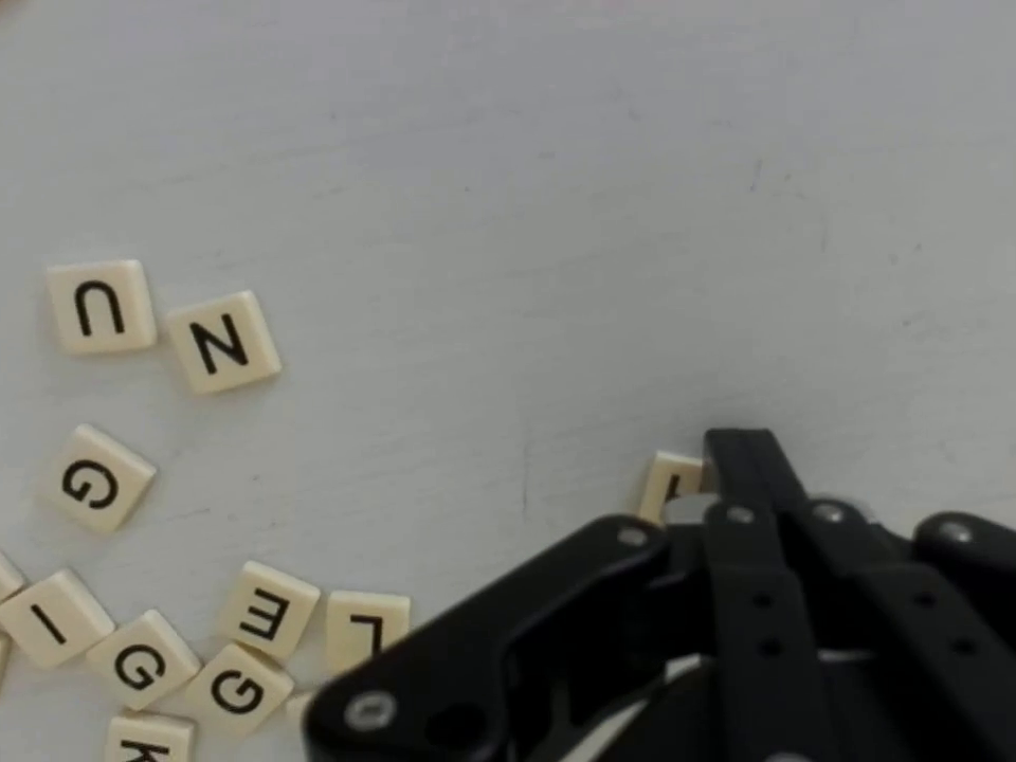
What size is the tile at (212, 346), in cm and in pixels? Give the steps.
Actual size ≈ 2.0 cm
Opposite edges: (178, 358), (266, 329)
Size in pixels = √((266 − 178)² + (358 − 329)²) = 93 px
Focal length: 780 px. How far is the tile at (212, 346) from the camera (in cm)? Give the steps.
Distance from the camera = focal length × actual size ÷ size in pixels = 780 × 2.0 ÷ 93 = 16.8 cm
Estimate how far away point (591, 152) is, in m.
0.164
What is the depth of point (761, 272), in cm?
17.0
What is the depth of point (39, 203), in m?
0.163
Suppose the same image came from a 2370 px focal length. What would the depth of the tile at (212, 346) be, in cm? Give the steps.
Distance from the camera = focal length × actual size ÷ size in pixels = 2370 × 2.0 ÷ 93 = 51.0 cm
